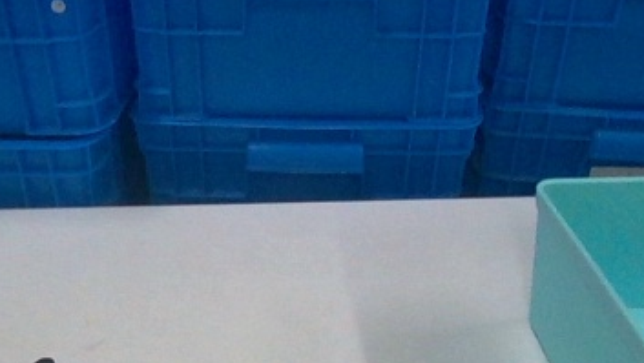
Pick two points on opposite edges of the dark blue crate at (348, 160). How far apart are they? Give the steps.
Physical size ≈ 29.3 cm
Opposite edges: (146, 159), (465, 161)
Apparent size = √((465 - 146)² + (161 - 159)²) = 319 px
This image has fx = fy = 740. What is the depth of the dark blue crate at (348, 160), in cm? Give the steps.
Distance = focal length × physical size / apparent size = 740 × 29.3 / 319 = 68.0 cm
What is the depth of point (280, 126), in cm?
64.9
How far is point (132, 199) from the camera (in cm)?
70.1
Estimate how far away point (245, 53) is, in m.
0.622
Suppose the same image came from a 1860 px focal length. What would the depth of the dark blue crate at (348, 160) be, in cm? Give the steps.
Distance = focal length × physical size / apparent size = 1860 × 29.3 / 319 = 170.8 cm
